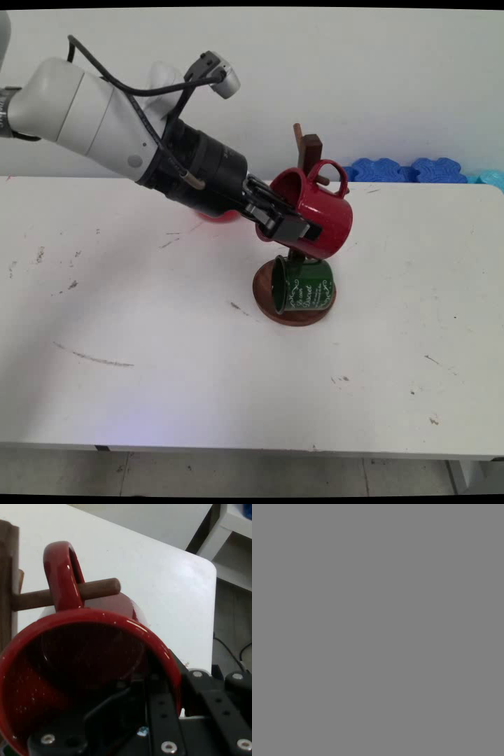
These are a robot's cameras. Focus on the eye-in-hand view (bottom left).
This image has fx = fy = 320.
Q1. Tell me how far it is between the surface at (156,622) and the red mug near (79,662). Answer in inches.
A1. 13.4 in

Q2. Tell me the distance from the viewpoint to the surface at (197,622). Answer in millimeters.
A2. 573 mm

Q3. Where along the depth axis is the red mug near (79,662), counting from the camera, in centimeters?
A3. 21.5 cm

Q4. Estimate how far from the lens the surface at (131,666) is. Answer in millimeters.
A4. 217 mm

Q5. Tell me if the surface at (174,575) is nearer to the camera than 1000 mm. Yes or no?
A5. yes

